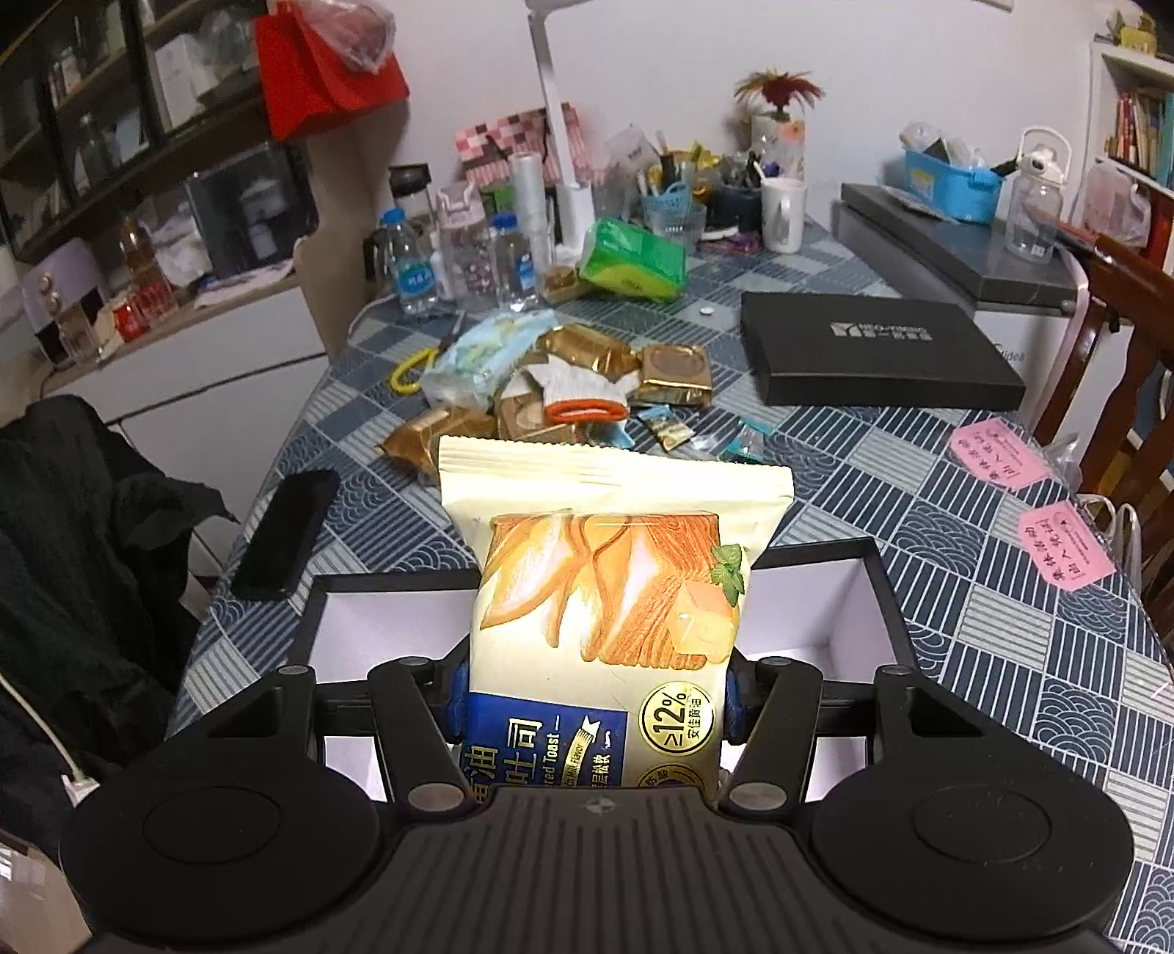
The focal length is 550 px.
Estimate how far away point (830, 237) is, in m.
0.918
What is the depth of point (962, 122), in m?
0.875
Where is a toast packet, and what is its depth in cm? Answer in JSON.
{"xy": [613, 561], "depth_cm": 10.8}
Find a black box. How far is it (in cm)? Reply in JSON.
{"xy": [817, 349], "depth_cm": 55.6}
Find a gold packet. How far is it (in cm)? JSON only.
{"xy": [674, 372], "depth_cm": 55.2}
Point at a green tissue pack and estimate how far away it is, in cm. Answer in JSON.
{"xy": [625, 260], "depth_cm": 69.6}
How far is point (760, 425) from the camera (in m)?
0.533
